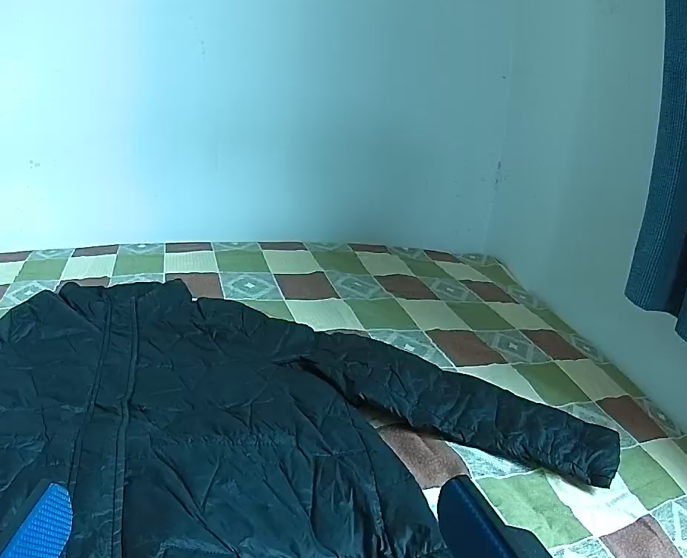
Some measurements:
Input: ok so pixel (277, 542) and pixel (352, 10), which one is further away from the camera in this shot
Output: pixel (352, 10)
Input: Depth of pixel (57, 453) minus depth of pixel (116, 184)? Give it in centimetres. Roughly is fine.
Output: -57 centimetres
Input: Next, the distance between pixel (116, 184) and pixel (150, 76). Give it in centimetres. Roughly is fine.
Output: 25 centimetres
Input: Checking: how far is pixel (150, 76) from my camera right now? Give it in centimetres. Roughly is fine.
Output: 84 centimetres
